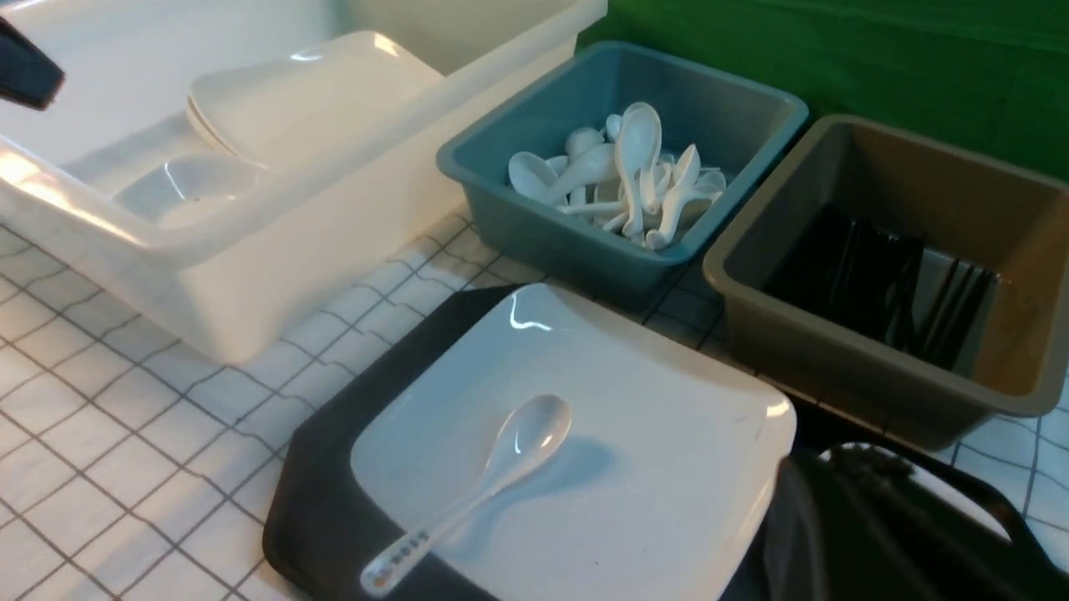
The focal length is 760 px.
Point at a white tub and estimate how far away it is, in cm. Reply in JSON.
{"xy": [224, 276], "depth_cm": 48.0}
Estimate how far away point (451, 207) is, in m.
0.70
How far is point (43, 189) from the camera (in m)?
0.47
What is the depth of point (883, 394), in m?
0.52
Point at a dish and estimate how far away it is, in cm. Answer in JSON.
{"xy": [280, 109], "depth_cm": 76.8}
